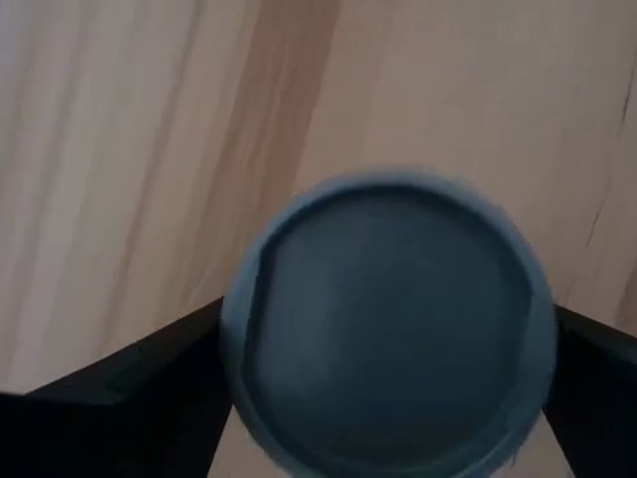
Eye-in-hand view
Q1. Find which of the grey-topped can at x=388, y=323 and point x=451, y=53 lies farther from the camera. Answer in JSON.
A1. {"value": "point x=451, y=53"}

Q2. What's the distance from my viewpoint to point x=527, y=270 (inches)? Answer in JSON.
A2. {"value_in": 3.2}

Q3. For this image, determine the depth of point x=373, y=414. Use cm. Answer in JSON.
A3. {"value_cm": 8.4}

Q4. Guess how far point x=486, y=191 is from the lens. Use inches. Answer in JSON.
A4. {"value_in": 5.3}

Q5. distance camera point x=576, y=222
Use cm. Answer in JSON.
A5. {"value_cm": 12.9}

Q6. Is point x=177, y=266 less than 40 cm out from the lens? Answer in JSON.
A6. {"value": true}

